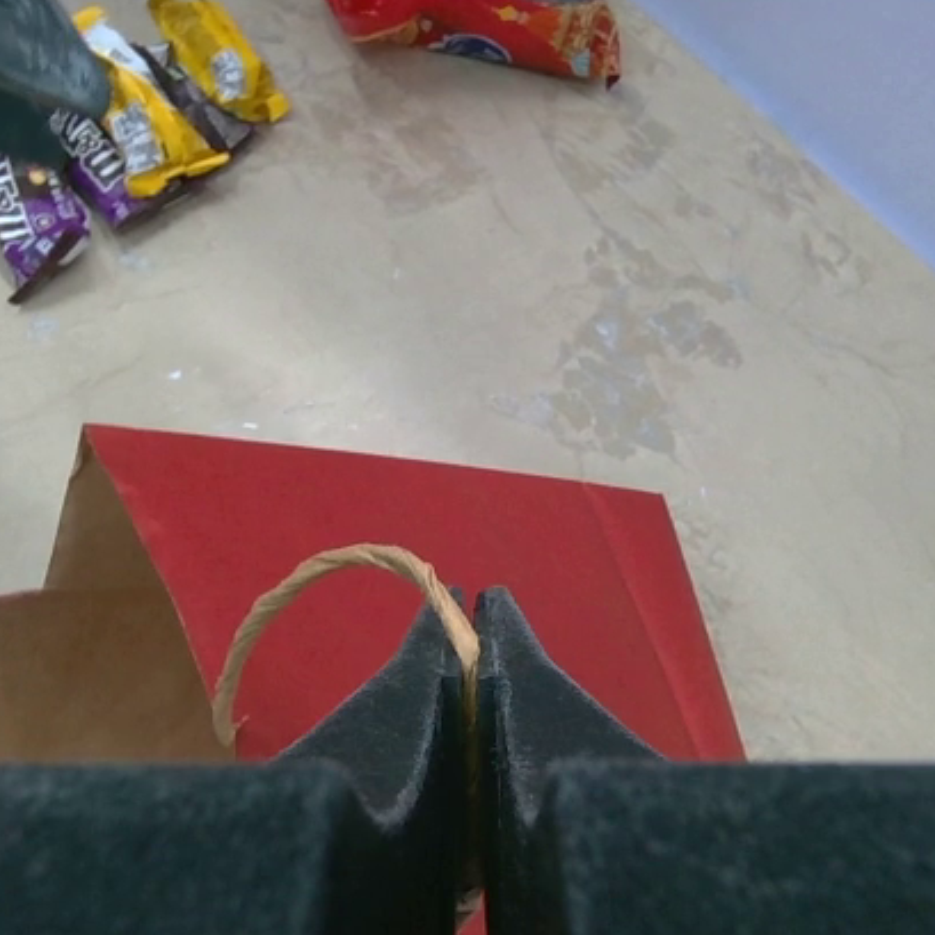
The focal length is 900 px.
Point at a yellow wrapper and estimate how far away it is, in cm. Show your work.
Pixel: (216, 56)
Edges: (190, 75), (244, 36)
Size in pixels = sqrt((244 - 190)^2 + (75 - 36)^2) = 67 px
True size ≈ 4.4 cm
Distance = focal length * true size / size in pixels = 900 * 4.4 / 67 = 59.1 cm
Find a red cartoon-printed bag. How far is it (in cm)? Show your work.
Pixel: (515, 5)
Edges: (337, 16), (613, 16)
Size in pixels = 613 - 337 = 276 px
True size ≈ 19.2 cm
Distance = focal length * true size / size in pixels = 900 * 19.2 / 276 = 62.6 cm
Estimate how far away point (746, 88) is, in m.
0.68
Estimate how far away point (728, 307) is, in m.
0.59
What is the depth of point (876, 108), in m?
0.62
